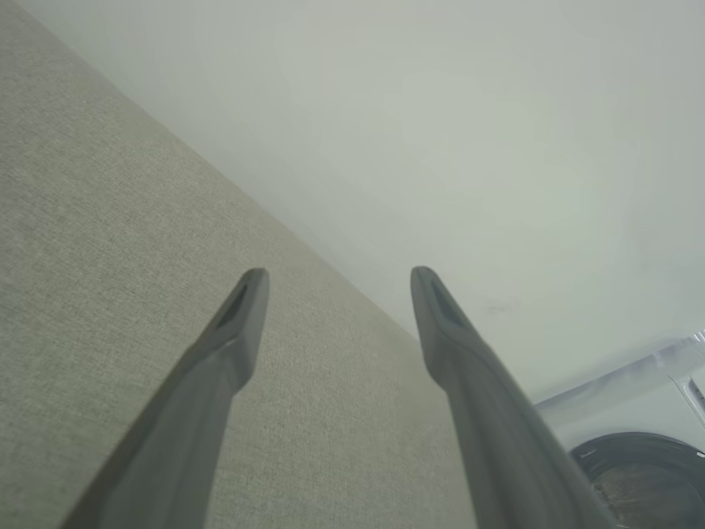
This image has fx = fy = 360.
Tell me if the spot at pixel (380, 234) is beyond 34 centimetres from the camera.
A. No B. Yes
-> B
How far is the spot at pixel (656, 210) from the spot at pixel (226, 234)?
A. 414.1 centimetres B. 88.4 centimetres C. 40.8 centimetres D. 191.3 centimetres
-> B
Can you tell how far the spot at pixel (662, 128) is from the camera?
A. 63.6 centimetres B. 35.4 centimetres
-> A
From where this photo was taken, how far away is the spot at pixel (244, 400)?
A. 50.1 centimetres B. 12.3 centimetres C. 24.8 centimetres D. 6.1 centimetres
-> C
